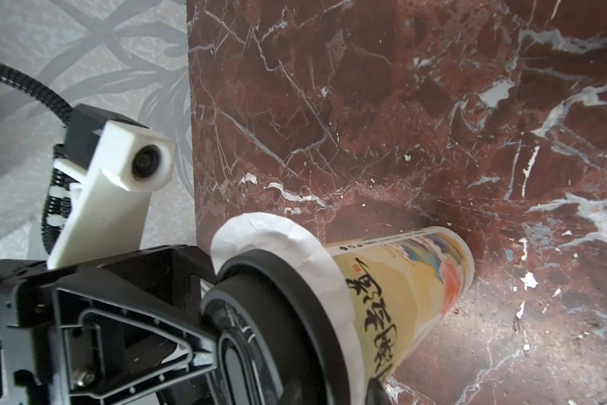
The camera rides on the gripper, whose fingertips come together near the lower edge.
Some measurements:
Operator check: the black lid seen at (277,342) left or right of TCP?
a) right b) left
b)
